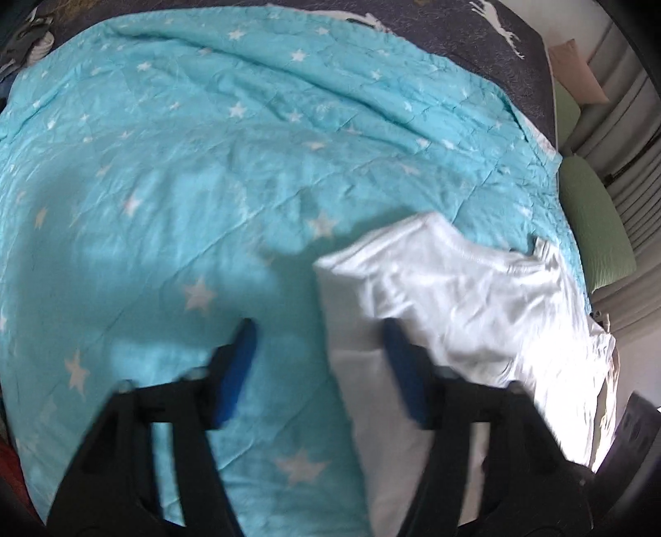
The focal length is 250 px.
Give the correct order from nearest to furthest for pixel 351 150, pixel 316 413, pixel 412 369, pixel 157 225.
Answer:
pixel 412 369, pixel 316 413, pixel 157 225, pixel 351 150

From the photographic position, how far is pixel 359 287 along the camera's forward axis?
135 millimetres

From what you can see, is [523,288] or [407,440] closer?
[407,440]

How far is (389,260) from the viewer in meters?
0.149

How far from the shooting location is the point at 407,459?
0.292 ft

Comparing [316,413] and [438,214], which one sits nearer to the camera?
[316,413]

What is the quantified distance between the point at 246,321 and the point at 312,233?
0.071 m

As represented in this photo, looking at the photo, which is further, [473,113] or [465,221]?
[473,113]

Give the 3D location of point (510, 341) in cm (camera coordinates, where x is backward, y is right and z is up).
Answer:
(-14.9, 14.6, -6.2)

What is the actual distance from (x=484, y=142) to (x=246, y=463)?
0.607 m

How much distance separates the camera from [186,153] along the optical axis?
0.585 feet

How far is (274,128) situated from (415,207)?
18.3 centimetres

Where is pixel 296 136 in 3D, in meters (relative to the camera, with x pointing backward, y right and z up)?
(-0.248, -0.027, 0.133)

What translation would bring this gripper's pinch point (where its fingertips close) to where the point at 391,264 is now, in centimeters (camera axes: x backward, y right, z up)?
(-1.8, 4.2, 3.3)

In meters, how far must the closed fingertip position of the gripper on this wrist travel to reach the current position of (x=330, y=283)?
0.024

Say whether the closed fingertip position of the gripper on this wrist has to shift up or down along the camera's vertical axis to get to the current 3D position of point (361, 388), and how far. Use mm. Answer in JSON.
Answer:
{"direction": "down", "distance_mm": 27}

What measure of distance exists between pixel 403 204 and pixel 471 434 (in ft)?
0.579

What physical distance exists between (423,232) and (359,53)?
35.3 cm

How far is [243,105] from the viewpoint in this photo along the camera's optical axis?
0.299 meters

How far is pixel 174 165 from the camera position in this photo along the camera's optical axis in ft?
0.540

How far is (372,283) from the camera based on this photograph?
5.46 inches

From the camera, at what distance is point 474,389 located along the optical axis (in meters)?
0.066

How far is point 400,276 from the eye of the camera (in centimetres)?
14.8

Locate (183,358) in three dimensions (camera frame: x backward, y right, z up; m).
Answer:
(-0.107, -0.069, -0.048)

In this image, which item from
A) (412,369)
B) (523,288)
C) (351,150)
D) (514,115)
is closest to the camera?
(412,369)

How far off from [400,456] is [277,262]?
12.3 cm

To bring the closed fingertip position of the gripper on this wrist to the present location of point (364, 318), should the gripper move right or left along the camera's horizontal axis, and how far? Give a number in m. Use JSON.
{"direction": "right", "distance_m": 0.022}
